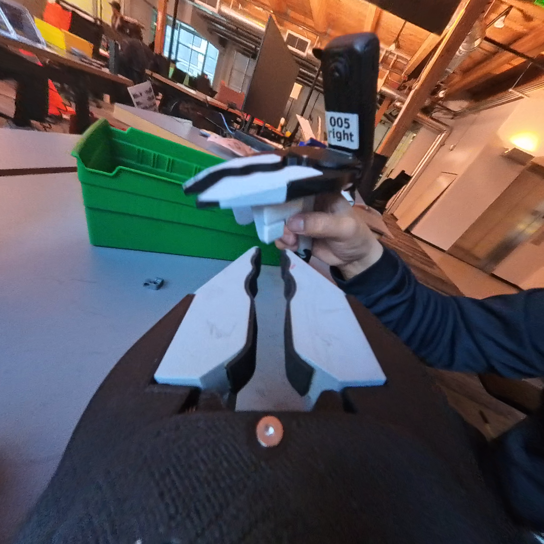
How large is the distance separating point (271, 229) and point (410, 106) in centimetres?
392.2

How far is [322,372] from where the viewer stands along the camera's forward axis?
0.065 metres

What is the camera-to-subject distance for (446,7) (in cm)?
255.5

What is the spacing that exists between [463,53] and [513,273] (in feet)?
13.078

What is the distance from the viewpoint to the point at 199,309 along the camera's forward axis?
0.087 m

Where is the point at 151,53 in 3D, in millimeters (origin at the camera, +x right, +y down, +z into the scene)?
(-1524, -2757, 2886)

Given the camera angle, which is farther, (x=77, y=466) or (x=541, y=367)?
(x=541, y=367)

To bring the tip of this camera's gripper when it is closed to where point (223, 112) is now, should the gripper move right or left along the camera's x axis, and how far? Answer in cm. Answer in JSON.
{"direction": "left", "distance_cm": 68.3}

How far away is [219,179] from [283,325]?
0.184m

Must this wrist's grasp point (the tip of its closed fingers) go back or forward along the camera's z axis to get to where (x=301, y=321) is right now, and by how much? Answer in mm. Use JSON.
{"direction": "back", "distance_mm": 70}

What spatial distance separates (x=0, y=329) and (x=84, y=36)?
4.734 meters

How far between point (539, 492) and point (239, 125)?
14.456 ft

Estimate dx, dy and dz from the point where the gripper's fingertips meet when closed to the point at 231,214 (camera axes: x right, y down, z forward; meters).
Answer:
(-0.053, -0.060, 0.144)

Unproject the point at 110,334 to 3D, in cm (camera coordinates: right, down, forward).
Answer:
(-13.7, 5.3, 19.2)

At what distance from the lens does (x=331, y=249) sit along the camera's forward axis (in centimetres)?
25.9

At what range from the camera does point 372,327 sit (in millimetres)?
81

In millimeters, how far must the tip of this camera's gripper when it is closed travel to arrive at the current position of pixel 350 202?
545

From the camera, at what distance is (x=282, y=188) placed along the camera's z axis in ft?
0.548

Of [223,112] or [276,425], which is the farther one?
[223,112]

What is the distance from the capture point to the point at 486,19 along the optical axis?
131.10 inches

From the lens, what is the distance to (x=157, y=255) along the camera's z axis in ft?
0.983

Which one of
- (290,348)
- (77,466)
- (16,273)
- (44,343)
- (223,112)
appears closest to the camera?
(77,466)

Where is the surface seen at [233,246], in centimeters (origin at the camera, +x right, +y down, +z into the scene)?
(-5.8, -3.7, 33.7)

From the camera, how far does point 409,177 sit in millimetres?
2654

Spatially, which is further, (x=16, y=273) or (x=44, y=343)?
(x=16, y=273)

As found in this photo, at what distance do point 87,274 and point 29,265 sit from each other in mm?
45

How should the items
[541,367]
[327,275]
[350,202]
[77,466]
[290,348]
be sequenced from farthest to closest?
[350,202], [327,275], [541,367], [290,348], [77,466]
